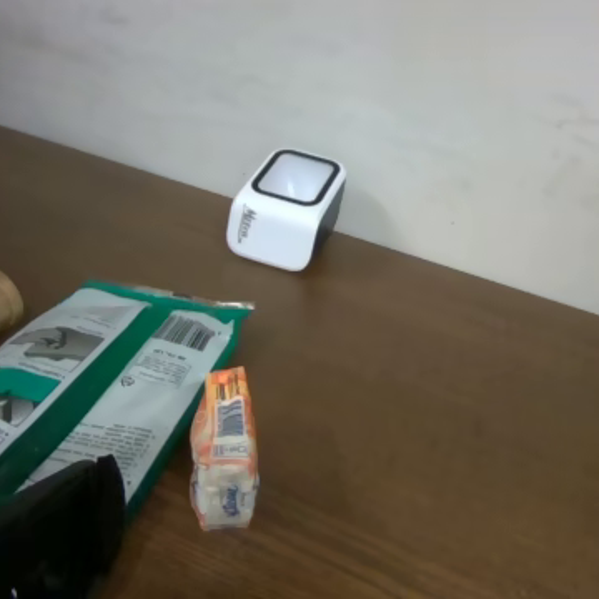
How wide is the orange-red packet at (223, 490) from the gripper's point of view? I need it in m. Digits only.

0.031

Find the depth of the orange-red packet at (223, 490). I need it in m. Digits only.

0.261

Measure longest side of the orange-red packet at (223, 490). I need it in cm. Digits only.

8.3

